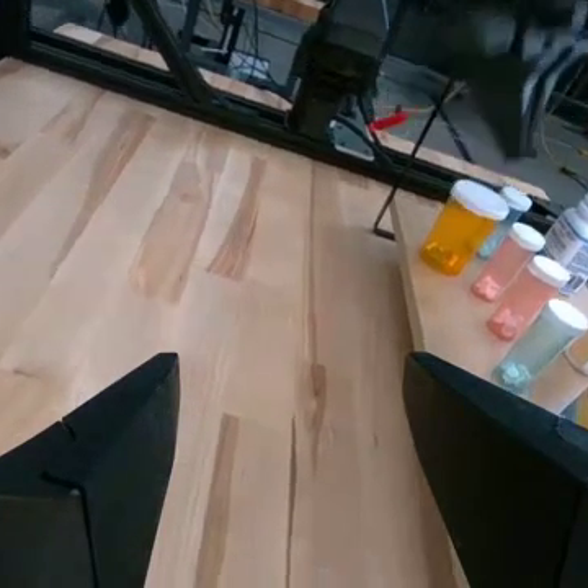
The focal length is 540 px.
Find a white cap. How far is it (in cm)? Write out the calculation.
Location: (471, 193)
Edges: (452, 186), (506, 213)
Apparent span = sqrt((506 - 452)^2 + (213 - 186)^2) = 60 px
Real span: about 4.5 cm
Distance from the camera = focal length * real span / apparent span = 540 * 4.5 / 60 = 40.5 cm
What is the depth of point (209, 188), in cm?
52.3
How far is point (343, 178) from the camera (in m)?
0.635
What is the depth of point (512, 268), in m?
0.405
